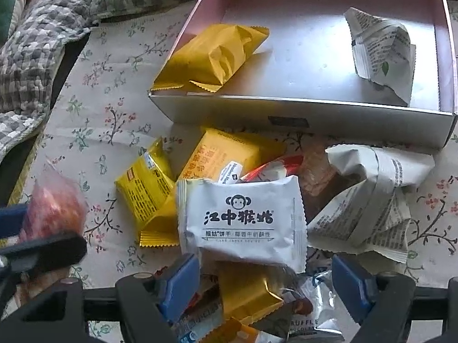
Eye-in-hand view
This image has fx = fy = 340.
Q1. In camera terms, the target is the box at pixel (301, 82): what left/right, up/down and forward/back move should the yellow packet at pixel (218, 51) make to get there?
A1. Right: 7.3 cm; down: 2.0 cm; forward: 2.6 cm

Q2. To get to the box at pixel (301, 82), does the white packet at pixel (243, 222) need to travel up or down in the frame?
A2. Up

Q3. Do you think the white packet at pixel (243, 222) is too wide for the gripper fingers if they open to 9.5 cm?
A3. No

